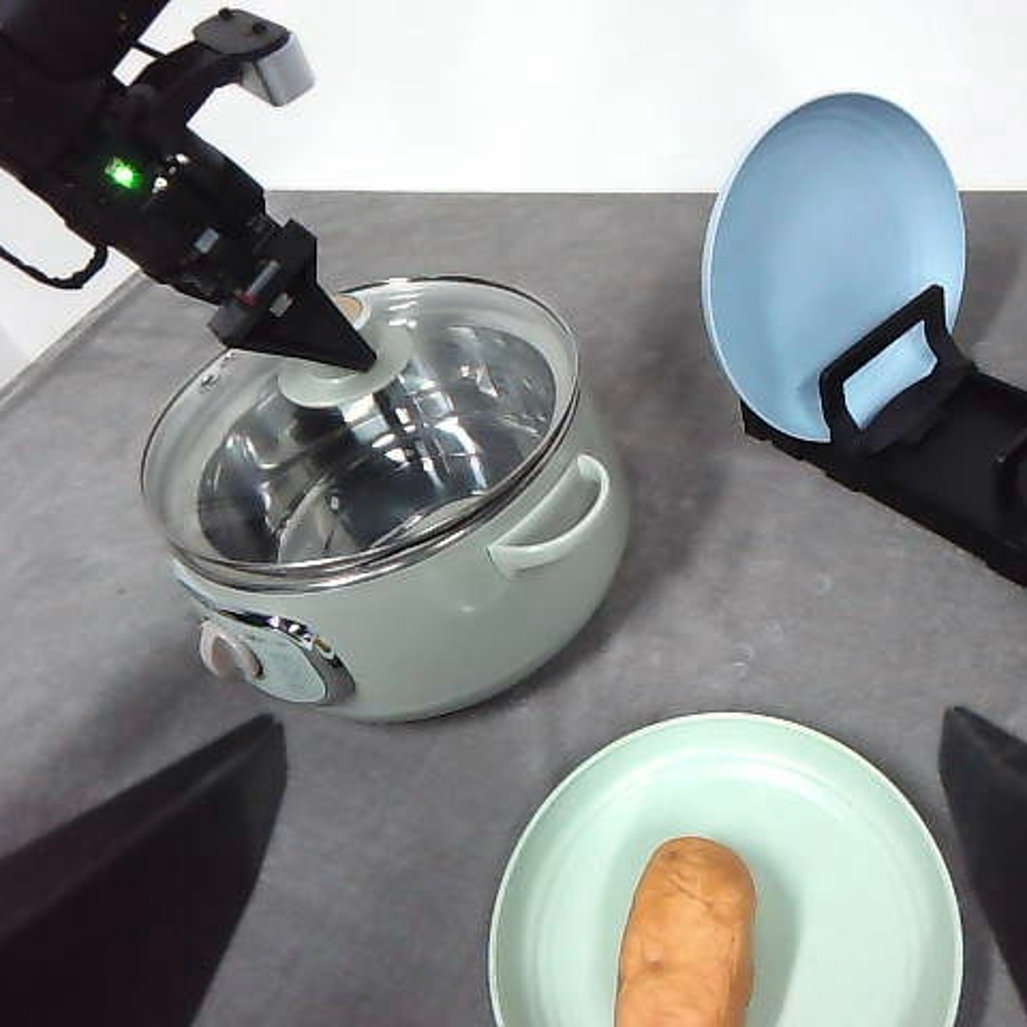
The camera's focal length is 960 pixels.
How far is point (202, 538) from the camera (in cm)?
51.1
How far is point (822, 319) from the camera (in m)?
0.599
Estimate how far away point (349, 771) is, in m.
0.535
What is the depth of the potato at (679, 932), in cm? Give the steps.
Actual size ≈ 5.0 cm
Endpoints: (625, 930), (751, 936)
Size in pixels = √((751 − 625)² + (936 − 930)²) = 126 px
Distance = focal length × actual size ÷ size in pixels = 960 × 5.0 ÷ 126 = 38.1 cm
